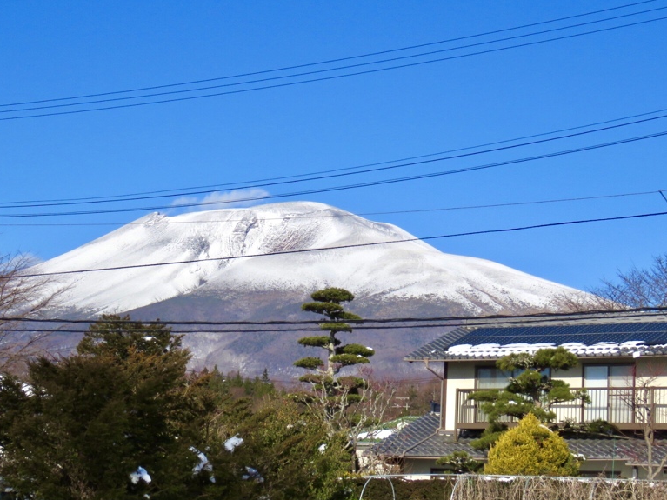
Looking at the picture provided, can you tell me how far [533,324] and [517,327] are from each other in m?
4.16

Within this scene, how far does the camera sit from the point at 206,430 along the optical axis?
54.4 ft

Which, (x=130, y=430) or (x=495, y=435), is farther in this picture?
(x=495, y=435)

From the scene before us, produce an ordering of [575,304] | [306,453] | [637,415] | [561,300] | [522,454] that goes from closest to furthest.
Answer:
1. [306,453]
2. [522,454]
3. [637,415]
4. [575,304]
5. [561,300]

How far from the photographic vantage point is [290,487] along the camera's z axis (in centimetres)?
1614

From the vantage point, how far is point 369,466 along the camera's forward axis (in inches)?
1212

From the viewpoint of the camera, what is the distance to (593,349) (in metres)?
30.8

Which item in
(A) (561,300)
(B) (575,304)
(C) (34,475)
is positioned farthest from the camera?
(A) (561,300)

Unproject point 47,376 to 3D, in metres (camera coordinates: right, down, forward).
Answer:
(-3.86, 1.71, 13.54)

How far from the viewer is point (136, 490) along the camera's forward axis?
13733 millimetres

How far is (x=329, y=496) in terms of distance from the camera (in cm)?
1784

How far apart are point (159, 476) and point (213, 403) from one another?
3.56 meters

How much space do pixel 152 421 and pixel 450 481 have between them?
22.2 feet

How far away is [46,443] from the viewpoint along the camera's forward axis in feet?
42.7

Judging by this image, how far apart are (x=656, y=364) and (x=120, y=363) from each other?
18.8 meters

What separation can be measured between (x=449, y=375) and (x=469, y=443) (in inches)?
111

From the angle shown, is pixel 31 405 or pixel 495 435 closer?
pixel 31 405

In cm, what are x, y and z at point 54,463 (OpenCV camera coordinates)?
(-360, 276, 1295)

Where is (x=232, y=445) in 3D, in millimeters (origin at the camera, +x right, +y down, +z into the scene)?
(-1587, 3075, 15906)

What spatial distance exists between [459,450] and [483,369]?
3012mm

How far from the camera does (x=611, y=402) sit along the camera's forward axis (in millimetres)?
30571

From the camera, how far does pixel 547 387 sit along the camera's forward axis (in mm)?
27467
